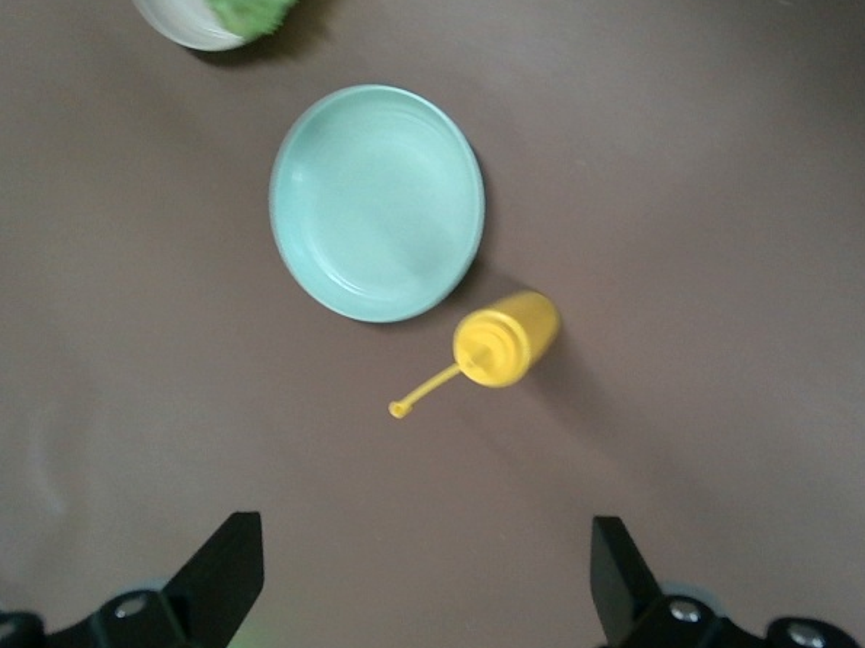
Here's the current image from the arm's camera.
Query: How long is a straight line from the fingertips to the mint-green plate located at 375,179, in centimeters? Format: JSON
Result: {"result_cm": 38.7}
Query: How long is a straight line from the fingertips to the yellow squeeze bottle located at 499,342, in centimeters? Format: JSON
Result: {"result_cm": 18.7}
